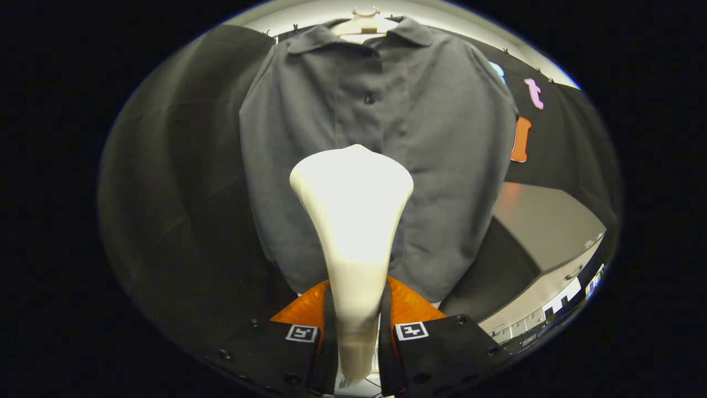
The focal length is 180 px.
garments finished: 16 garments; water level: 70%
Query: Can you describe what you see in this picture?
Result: My gripper is holding a pale object with a wide, rounded head in front of a dark grey collared shirt on a hanger, with black fabric and a few colourful letters behind it.
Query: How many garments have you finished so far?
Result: I have finished 16 garments.
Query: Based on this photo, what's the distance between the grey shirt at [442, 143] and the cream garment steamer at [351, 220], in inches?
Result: ~9.1 inches
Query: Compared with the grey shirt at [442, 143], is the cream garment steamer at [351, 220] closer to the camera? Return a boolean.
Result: true
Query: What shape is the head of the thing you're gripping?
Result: Wide and rounded, tapering downward
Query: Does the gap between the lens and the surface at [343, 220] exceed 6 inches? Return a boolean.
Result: false
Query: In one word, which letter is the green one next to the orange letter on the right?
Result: Pink
